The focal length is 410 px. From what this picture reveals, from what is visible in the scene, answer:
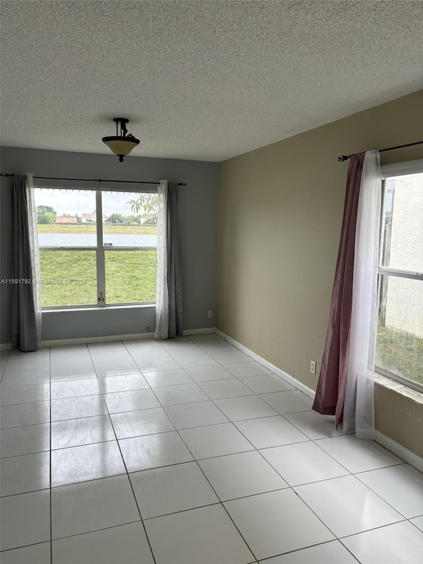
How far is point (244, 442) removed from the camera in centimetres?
289

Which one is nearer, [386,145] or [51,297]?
[386,145]

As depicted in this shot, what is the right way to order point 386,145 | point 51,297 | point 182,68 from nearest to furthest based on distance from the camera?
point 182,68, point 386,145, point 51,297

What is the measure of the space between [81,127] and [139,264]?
2163 millimetres

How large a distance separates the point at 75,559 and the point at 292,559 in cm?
98

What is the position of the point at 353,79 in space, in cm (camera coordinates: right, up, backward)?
(81, 116, -236)

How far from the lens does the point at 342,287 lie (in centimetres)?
305

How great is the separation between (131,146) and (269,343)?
240 cm

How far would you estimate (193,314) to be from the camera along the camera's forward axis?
18.7 feet

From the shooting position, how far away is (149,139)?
13.6 ft

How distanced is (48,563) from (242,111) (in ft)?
9.70

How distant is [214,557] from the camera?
1887mm

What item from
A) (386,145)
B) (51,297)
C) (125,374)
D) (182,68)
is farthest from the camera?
(51,297)

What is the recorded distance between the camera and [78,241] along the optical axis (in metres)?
5.16

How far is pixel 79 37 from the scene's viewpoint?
6.14 ft

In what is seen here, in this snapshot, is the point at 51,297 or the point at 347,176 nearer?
the point at 347,176

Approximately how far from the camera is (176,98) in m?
2.77

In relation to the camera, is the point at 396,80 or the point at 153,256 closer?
the point at 396,80

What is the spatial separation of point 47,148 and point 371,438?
4.36 metres

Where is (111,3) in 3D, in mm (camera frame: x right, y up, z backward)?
(-387, 1074, -1592)

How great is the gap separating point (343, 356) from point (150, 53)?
2.35 m

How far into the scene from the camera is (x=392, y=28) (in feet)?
5.73

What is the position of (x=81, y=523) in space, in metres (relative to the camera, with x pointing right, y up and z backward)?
(-0.65, -1.22, -2.07)
